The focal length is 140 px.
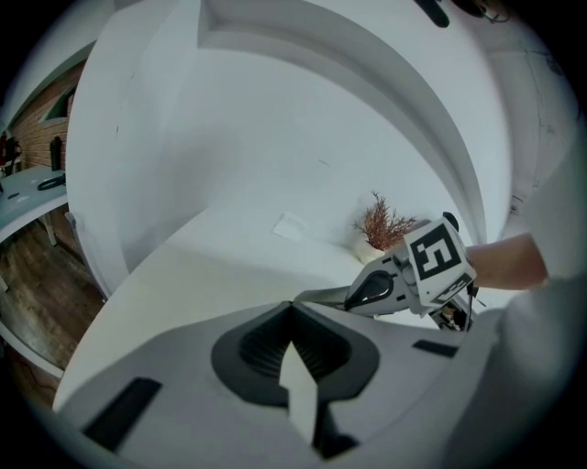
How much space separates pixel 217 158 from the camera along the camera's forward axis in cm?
38.1

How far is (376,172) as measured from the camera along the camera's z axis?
48.0 cm

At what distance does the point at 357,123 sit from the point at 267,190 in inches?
16.07

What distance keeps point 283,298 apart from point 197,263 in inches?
6.80

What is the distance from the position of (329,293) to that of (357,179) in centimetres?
44.8

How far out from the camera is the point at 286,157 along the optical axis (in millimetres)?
417

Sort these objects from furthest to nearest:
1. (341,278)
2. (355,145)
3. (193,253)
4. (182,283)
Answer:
1. (355,145)
2. (341,278)
3. (193,253)
4. (182,283)

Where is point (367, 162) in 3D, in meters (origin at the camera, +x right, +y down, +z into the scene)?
(0.286, -0.277, 0.458)

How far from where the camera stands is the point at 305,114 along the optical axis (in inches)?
14.16

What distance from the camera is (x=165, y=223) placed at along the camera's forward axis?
0.435 m

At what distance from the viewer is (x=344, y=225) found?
1.858 ft

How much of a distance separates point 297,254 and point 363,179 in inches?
15.37

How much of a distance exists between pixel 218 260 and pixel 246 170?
0.307 metres

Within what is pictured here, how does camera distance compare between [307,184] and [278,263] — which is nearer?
[278,263]

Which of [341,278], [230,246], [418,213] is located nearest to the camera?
[230,246]

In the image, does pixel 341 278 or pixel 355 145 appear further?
pixel 355 145

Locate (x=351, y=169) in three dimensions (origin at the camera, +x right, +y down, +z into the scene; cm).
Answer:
(21.9, -24.5, 46.3)

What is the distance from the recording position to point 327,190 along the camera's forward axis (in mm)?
487

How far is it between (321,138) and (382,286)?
1.504ft

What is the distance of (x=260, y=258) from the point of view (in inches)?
12.45

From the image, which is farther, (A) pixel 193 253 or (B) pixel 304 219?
(B) pixel 304 219

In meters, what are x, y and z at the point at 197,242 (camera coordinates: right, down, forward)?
(-0.212, 0.017, 0.273)

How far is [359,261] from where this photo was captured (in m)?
0.525
